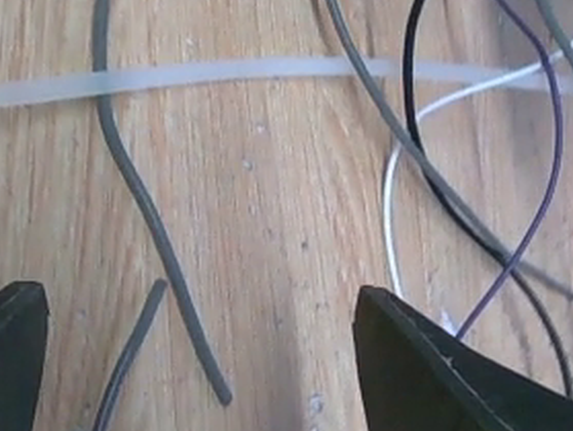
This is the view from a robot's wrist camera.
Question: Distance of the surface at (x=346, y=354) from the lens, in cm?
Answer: approx. 21.7 centimeters

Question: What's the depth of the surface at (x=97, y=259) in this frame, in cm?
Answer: approx. 16.7 centimeters

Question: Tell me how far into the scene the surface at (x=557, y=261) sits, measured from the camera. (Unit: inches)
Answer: approx. 11.9 inches

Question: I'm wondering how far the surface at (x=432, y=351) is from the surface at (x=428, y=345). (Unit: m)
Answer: approx. 0.003 meters

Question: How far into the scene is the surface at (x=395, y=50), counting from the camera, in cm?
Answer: approx. 25.1 centimeters

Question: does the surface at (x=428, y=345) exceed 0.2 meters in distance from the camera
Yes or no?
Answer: no

